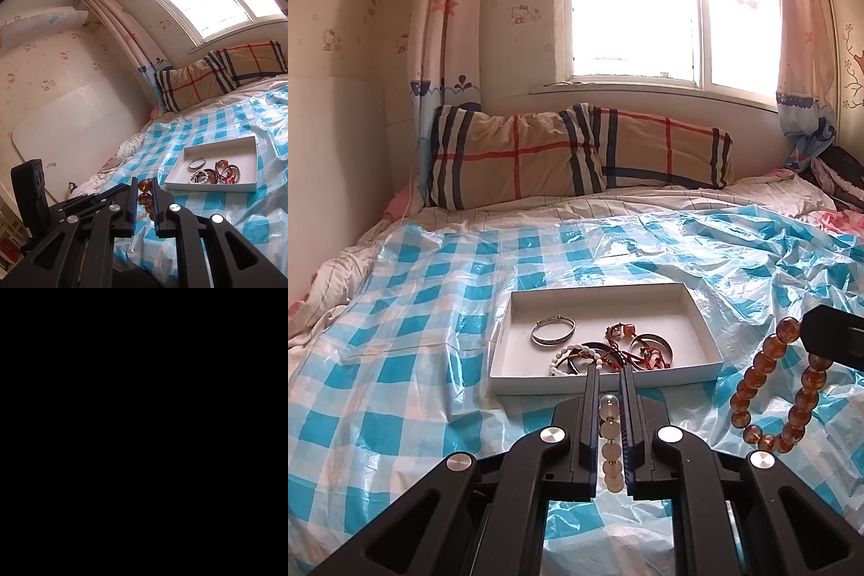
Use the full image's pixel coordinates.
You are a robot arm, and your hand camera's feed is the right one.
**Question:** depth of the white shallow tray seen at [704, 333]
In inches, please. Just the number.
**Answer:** 15.7

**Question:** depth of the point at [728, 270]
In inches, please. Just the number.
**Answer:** 21.7

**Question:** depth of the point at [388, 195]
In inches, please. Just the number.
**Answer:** 43.2

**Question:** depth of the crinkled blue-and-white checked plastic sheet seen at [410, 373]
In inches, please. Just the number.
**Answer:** 14.4

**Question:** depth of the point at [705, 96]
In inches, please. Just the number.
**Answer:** 41.2

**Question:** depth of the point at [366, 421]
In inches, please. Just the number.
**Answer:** 11.1

